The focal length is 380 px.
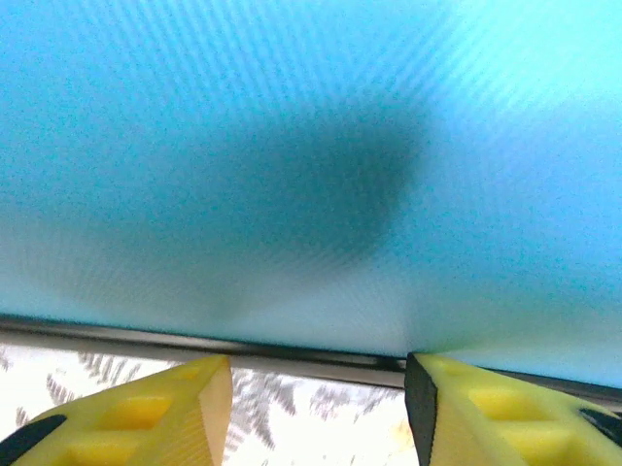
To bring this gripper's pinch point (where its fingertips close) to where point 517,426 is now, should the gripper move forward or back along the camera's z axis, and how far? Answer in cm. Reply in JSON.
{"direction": "back", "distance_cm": 3.5}

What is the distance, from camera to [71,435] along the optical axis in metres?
0.059

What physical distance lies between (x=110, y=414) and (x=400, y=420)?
176mm

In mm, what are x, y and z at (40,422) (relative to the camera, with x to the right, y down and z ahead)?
(-46, 32, 63)

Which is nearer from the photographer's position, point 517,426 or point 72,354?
point 517,426

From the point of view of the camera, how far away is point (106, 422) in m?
0.066

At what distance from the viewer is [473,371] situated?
77mm

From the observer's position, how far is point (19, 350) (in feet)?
0.634

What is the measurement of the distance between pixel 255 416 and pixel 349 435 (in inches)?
2.00

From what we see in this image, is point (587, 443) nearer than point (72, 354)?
Yes

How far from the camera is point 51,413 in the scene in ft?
0.216

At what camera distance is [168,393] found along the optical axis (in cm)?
7.2

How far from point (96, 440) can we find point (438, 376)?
62mm

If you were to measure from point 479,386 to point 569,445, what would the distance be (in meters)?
0.016

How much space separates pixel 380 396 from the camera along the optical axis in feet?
0.687

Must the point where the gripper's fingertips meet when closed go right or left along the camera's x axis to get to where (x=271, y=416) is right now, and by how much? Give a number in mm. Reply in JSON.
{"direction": "left", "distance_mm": 24}

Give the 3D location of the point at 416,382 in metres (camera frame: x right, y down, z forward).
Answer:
(0.023, 0.033, 0.084)

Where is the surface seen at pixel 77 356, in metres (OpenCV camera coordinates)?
(-0.124, 0.064, 0.196)

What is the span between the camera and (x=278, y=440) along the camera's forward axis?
0.637 feet

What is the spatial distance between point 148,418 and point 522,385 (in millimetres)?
72

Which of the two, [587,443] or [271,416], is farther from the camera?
[271,416]

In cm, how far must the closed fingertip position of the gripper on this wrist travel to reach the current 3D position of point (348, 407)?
12.8

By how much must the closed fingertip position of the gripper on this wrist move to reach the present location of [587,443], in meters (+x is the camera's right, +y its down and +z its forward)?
(0.038, -0.004, -0.039)

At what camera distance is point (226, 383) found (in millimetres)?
90
